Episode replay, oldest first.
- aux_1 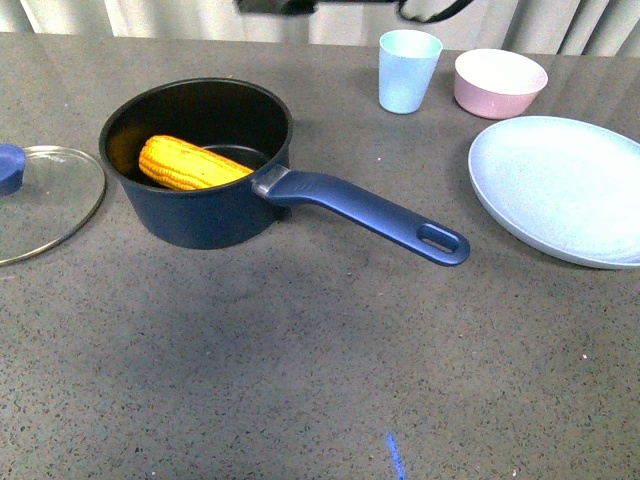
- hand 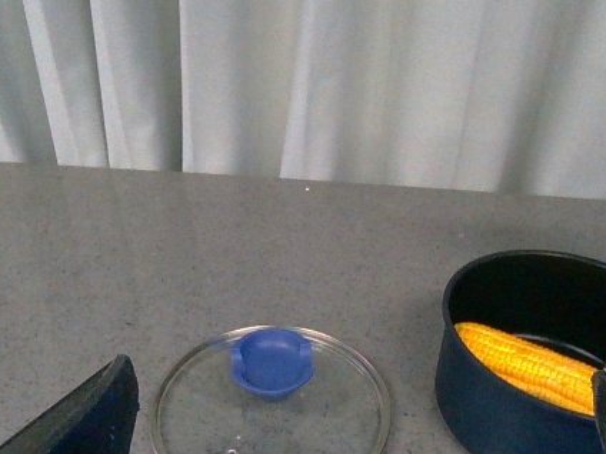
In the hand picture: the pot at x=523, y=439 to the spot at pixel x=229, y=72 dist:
20.3 in
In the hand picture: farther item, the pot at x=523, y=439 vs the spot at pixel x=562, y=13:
the spot at pixel x=562, y=13
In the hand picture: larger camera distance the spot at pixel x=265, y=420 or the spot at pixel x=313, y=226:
the spot at pixel x=313, y=226
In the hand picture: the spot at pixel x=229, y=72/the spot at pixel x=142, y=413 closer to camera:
the spot at pixel x=142, y=413
